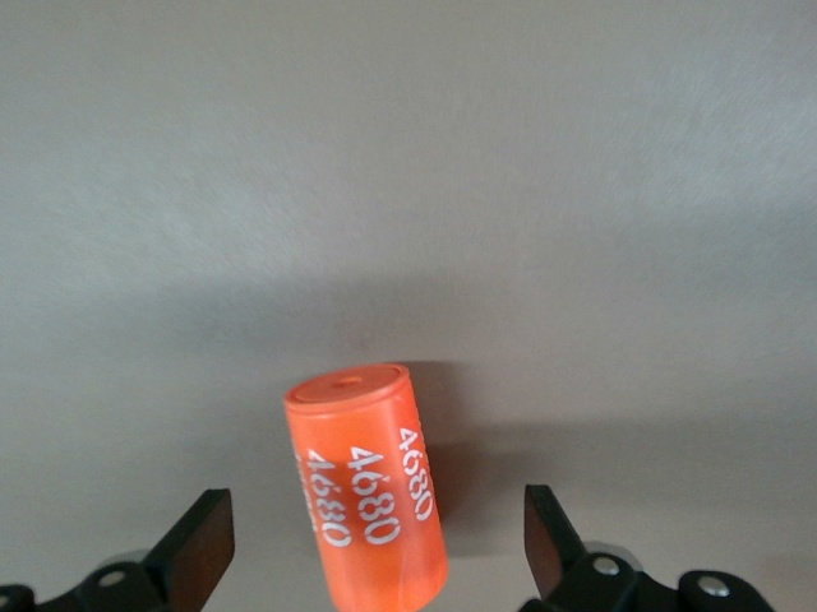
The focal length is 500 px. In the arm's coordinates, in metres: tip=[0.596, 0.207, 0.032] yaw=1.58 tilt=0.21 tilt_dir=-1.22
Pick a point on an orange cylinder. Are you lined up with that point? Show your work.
Orange cylinder: at (352, 420)
Going straight down, the gripper lands at: (382, 496)
Offset right in the picture ~ -0.010 m
Offset up in the picture ~ 0.026 m
Picture right, in the arm's axes = (cos(yaw), sin(yaw)) = (cos(1.58), sin(1.58)) = (-0.009, 1.000)
Picture up, in the arm's axes = (-sin(yaw), cos(yaw)) = (-1.000, -0.009)
Move = offset right * picture right + offset up * picture up = -0.010 * (-0.009, 1.000) + 0.026 * (-1.000, -0.009) = (-0.026, -0.010) m
Goal = tip + move = (0.596, 0.207) + (-0.026, -0.010) = (0.570, 0.197) m
Length of the move = sqrt((-0.026)**2 + (-0.010)**2) = 0.028 m
Lined up (within 0.02 m)? 0.028 >= 0.02, so no
